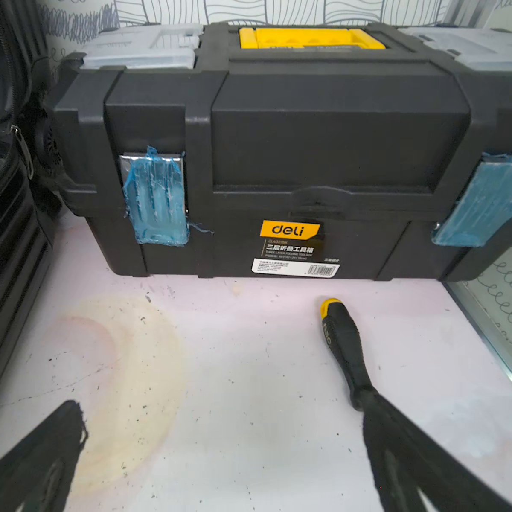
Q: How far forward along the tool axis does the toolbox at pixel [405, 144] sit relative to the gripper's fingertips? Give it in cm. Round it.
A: 14 centimetres.
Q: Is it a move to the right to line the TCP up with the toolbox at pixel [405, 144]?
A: Yes.
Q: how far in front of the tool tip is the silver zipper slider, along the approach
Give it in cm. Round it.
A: 20 centimetres.
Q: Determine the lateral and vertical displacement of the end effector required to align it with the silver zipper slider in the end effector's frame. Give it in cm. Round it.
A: 18 centimetres to the left / 6 centimetres up.
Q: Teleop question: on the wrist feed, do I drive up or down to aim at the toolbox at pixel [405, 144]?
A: Up.
